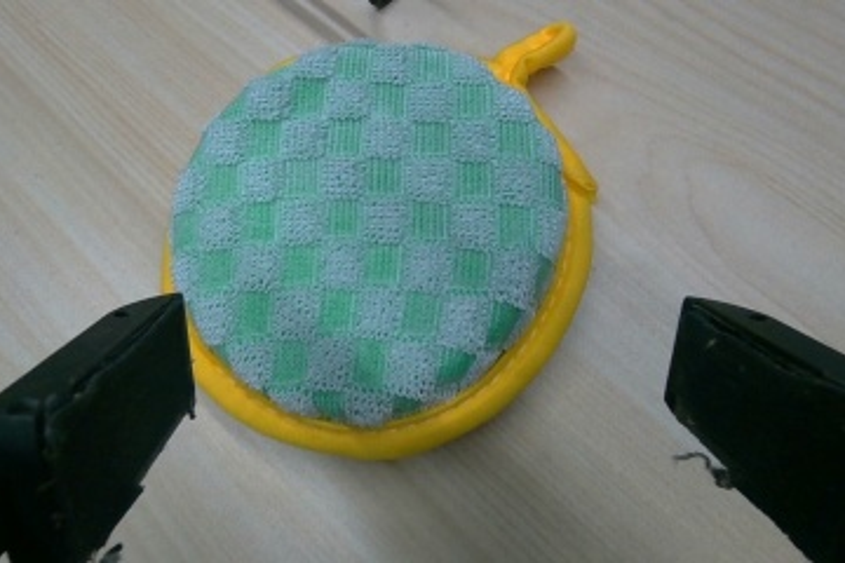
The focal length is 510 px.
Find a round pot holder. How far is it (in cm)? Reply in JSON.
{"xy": [379, 252], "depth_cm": 12.6}
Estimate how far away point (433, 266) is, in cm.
12.3
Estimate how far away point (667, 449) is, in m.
0.135
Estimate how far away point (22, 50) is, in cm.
19.4
